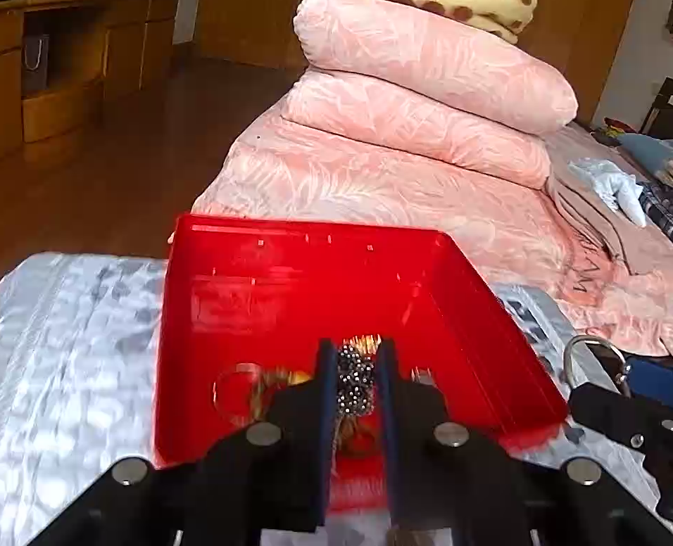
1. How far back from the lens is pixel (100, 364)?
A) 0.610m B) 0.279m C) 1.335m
B
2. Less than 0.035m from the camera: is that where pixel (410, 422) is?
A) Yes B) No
B
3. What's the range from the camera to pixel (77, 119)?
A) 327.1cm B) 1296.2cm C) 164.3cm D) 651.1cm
C
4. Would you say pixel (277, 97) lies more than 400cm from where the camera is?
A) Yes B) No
B
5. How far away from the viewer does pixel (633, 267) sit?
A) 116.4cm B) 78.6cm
B
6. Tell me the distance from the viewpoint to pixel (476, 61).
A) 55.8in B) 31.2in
B
